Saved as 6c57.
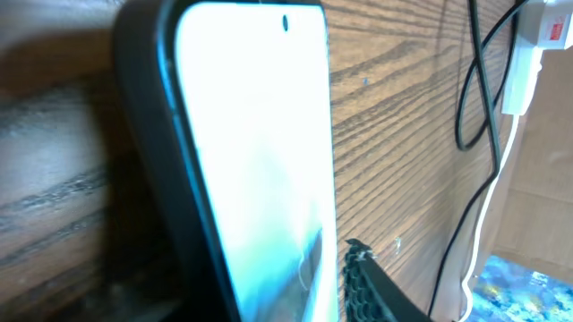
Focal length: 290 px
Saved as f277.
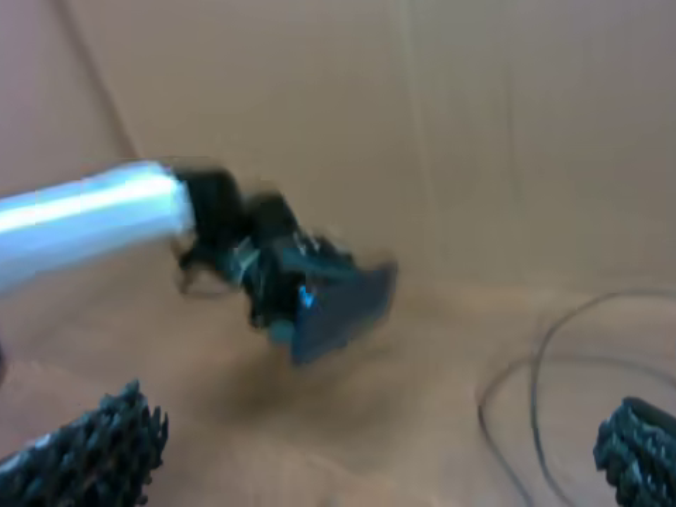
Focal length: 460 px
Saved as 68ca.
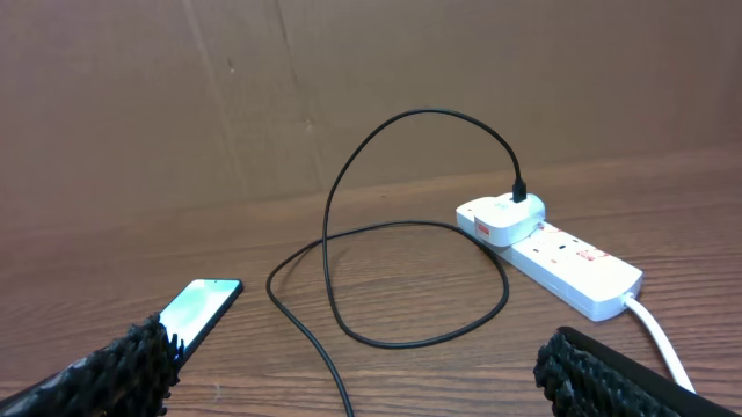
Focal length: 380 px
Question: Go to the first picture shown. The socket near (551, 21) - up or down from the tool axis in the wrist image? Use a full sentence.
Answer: For the fingers to point right at the socket near (551, 21), the wrist-cam view says move up.

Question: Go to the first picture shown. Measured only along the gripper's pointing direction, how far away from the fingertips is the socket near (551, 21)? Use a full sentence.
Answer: In the gripper's forward direction, the gap from the tips to the socket near (551, 21) measures 0.261 m.

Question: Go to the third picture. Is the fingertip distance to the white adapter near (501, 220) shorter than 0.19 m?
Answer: No

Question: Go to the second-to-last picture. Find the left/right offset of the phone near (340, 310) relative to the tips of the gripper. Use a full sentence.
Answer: The TCP must translate sideways to align with the phone near (340, 310), by 0.051 m to the left.

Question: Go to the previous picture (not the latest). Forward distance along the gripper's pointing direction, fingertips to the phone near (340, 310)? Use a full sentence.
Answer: The forward distance from the fingertips along the gripper's axis to the phone near (340, 310) is 0.299 m.

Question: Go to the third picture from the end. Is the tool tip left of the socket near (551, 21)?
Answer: Yes

